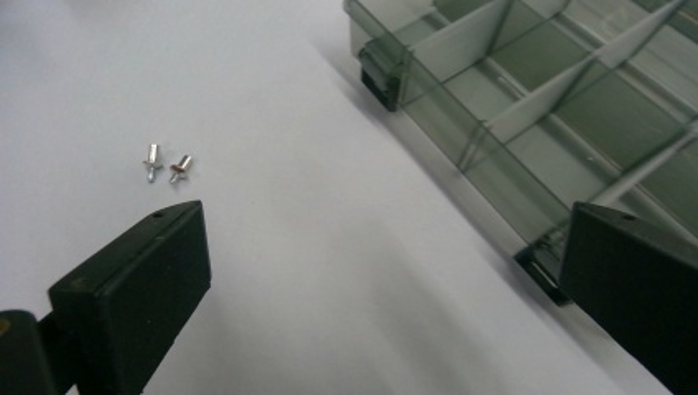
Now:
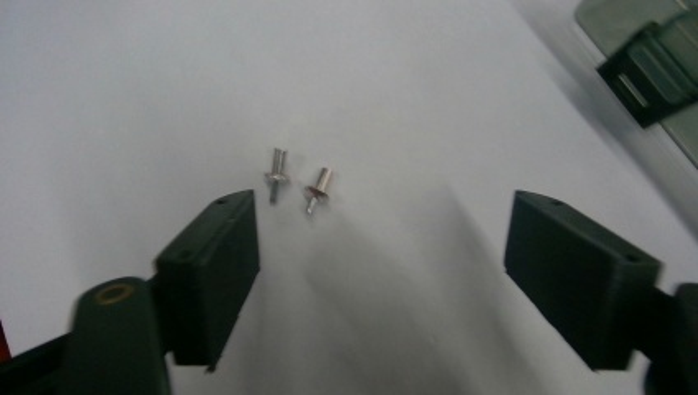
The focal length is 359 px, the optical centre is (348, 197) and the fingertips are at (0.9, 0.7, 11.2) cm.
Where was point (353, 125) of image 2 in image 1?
[209, 129]
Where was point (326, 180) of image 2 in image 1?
[187, 163]
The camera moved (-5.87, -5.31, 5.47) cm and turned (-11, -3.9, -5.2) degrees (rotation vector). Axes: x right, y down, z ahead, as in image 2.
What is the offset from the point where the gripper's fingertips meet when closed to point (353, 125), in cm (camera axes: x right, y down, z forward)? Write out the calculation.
In image 1: (209, 129)
Lens distortion: small
Without the rotation = (209, 129) rotated by (11, 3.9, 5.2) degrees = (239, 45)
Parallax in x = 239 - 353 = -114 px
Pixels from centre = 239 - 348 = -109 px
Depth = (focal length * move right - pixels from centre * move ahead) / parallax = (359 * (-5.87) - (-109) * 5.47) / (-114) = (-2107.33 - (-596.23)) / (-114) = -1511.1 / (-114) = 13.3 cm
Right of the camera = (x - centre x) * depth / focal length = (353 - 348) * 13.3 / 359 = 0.2 cm
Down from the camera = (y - centre y) * depth / focal length = (125 - 197) * 13.3 / 359 = -2.7 cm
From the fingertips = (right, down, depth) - fingertips = (0.2, -2.7, 13.3) - (0.9, 0.7, 11.2) = (-0.7, -3.4, 2.1) cm
Would closing now pinch that exact spot? no
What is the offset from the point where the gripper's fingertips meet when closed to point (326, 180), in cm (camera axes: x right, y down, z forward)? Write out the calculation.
In image 1: (187, 163)
Lens distortion: small
Without the rotation = (187, 163) rotated by (11, 3.9, 5.2) degrees = (217, 79)
Parallax in x = 217 - 326 = -109 px
Pixels from centre = 217 - 348 = -131 px
Depth = (focal length * move right - pixels from centre * move ahead) / parallax = (359 * (-5.87) - (-131) * 5.47) / (-109) = (-2107.33 - (-716.57)) / (-109) = -1390.76 / (-109) = 12.8 cm
Right of the camera = (x - centre x) * depth / focal length = (326 - 348) * 12.8 / 359 = -0.8 cm
Down from the camera = (y - centre y) * depth / focal length = (180 - 197) * 12.8 / 359 = -0.6 cm
From the fingertips = (right, down, depth) - fingertips = (-0.8, -0.6, 12.8) - (0.9, 0.7, 11.2) = (-1.7, -1.3, 1.6) cm
Would closing now pinch that exact spot? no
